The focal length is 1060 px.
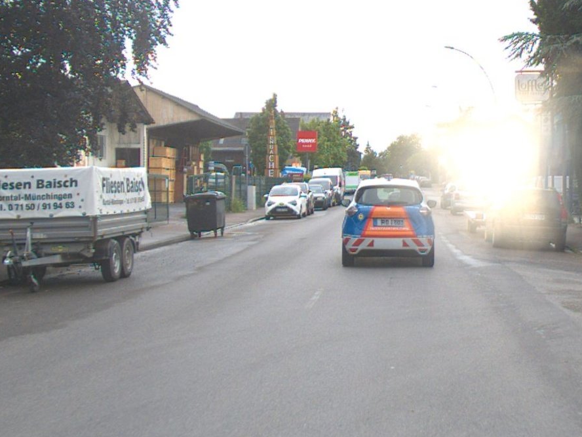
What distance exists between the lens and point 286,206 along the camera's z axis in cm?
4771

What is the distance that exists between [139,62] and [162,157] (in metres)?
48.2

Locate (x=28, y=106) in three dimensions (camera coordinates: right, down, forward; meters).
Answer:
(-5.55, -2.28, 23.39)

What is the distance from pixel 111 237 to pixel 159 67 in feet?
30.4

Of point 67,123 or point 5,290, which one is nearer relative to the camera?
point 5,290

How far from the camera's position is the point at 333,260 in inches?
856

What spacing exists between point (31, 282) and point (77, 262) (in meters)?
1.00

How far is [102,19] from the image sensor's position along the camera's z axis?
23.3 meters

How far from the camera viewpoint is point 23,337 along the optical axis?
38.8 feet

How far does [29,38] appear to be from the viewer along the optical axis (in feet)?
79.8

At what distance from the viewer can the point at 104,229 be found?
16799 millimetres

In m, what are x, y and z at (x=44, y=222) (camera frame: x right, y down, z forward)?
(-3.72, 0.05, 16.72)

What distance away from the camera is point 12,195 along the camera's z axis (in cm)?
1673

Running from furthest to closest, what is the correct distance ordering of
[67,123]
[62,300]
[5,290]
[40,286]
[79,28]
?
1. [67,123]
2. [79,28]
3. [5,290]
4. [40,286]
5. [62,300]

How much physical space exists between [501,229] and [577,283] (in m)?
8.28

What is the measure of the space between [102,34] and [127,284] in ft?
24.5

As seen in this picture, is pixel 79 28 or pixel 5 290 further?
pixel 79 28

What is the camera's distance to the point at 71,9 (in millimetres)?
22642

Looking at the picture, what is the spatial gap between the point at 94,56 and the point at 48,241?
724cm

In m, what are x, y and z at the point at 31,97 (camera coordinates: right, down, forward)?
(-5.69, -2.56, 24.28)

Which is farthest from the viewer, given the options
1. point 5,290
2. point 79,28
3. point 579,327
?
point 79,28

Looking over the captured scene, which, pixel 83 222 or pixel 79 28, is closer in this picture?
pixel 83 222

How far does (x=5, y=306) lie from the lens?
1506cm
